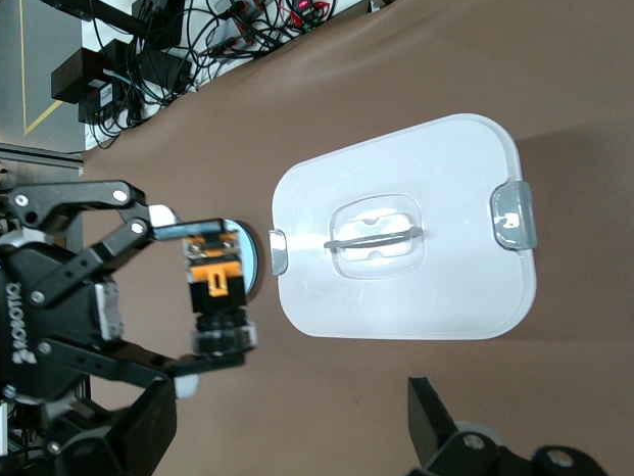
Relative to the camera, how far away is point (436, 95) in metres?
0.586

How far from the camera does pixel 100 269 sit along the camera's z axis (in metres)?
0.213

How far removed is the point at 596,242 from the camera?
1.519 feet

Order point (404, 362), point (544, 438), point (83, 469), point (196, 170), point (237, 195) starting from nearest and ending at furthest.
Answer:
point (83, 469) < point (544, 438) < point (404, 362) < point (237, 195) < point (196, 170)

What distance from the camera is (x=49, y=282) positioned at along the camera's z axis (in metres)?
0.209

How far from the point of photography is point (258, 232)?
2.661ft

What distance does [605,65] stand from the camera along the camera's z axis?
1.512 feet

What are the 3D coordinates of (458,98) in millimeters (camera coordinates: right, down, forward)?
(204, -200, 566)

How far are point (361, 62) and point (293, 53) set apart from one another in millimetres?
165

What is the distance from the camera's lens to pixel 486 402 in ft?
1.750

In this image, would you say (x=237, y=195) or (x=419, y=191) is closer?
(x=419, y=191)

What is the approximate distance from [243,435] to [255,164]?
571 millimetres

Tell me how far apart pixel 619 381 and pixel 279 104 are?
2.256 feet

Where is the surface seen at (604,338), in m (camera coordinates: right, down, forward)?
(0.337, 0.118, 0.456)

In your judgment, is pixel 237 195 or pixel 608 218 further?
pixel 237 195

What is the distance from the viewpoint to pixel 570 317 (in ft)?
1.567

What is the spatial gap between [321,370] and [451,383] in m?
0.237
